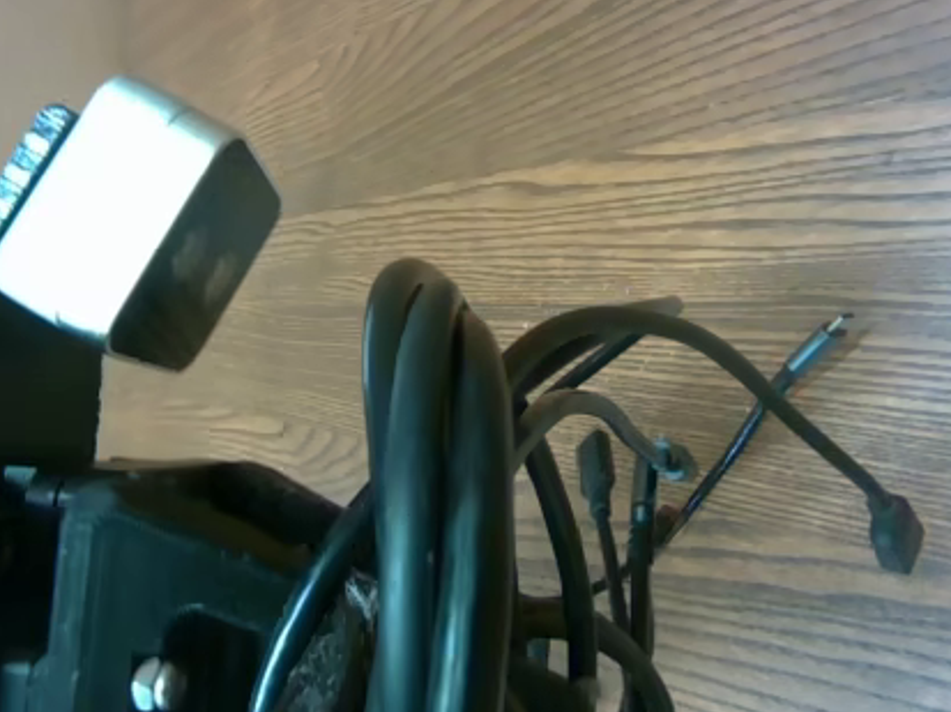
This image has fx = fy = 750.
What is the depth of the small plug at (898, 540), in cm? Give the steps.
True span ≈ 2.7 cm
Endpoints: (898, 496), (898, 572)
Apparent span = 572 − 496 = 76 px
Depth = focal length × true span / apparent span = 750 × 2.7 / 76 = 26.6 cm
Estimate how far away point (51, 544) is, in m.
0.11
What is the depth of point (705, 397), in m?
0.32
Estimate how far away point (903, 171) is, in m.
0.27
